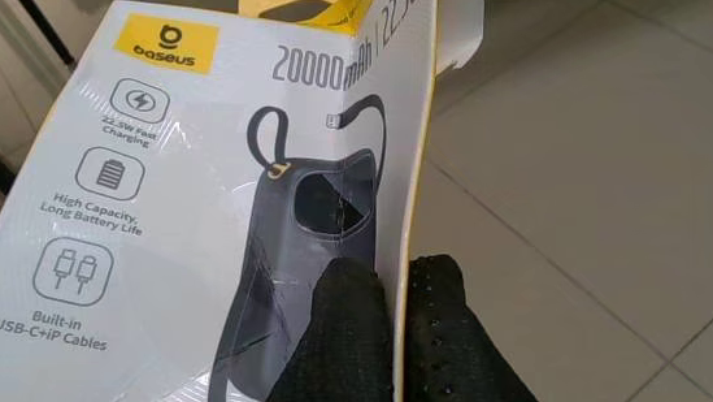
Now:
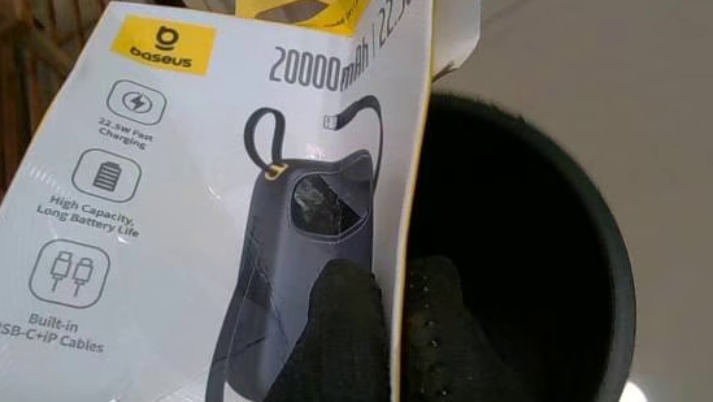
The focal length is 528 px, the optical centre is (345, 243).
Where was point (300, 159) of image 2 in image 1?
moved
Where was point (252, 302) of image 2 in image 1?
moved
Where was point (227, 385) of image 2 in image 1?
moved
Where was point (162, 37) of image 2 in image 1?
moved
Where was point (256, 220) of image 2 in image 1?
moved
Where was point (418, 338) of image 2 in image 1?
on the gripper
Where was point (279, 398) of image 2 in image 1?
on the gripper
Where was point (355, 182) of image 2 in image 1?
on the gripper
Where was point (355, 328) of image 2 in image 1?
on the gripper
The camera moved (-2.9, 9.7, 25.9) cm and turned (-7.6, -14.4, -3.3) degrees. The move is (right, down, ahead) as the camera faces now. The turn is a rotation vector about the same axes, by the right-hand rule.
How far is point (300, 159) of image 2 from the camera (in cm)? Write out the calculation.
Match in image 1: it moved, so can't triangulate
Depth ≈ 13.7 cm
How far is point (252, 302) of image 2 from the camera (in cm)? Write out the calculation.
Match in image 1: it moved, so can't triangulate
Depth ≈ 11.8 cm
